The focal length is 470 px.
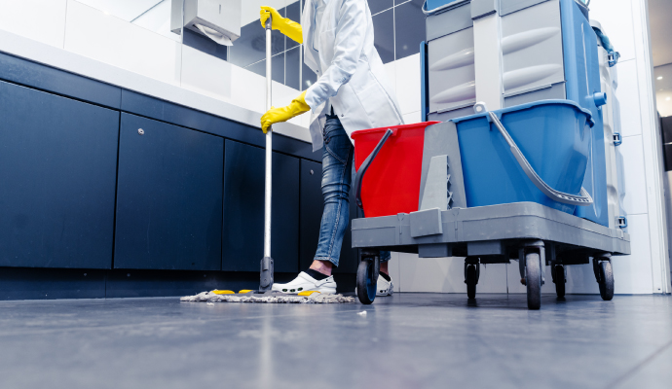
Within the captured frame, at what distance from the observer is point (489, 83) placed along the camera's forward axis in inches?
57.8

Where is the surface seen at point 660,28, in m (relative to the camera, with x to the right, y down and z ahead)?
(2.73, -1.40, 3.96)

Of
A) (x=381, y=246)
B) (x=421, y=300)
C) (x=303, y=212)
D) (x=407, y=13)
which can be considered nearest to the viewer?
(x=381, y=246)

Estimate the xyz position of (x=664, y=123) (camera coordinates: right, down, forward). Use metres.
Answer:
(3.04, -0.65, 4.34)

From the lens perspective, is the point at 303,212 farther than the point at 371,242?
Yes

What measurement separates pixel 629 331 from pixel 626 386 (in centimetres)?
34

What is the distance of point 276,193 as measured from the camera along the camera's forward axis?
6.63 ft

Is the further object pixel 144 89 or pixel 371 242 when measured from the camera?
pixel 144 89

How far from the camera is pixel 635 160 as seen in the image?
184cm

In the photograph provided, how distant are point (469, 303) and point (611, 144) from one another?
902 millimetres

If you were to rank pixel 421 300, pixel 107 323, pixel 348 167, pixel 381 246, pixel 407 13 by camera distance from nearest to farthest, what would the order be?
pixel 107 323
pixel 381 246
pixel 421 300
pixel 348 167
pixel 407 13

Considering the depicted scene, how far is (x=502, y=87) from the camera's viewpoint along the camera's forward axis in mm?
1445

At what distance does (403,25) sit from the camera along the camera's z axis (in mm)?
2773

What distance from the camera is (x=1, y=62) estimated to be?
1.33 metres

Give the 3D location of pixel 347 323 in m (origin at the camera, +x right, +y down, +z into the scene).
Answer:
(0.01, 0.17, 0.63)

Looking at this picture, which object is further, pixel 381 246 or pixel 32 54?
pixel 32 54

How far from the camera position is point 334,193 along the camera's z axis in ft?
5.17

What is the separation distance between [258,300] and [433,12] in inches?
45.4

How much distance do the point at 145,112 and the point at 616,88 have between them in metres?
1.83

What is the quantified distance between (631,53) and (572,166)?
1.25 meters

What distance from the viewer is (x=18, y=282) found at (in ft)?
4.39

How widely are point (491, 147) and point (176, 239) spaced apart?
1.14 metres

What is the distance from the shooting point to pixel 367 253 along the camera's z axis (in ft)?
3.78
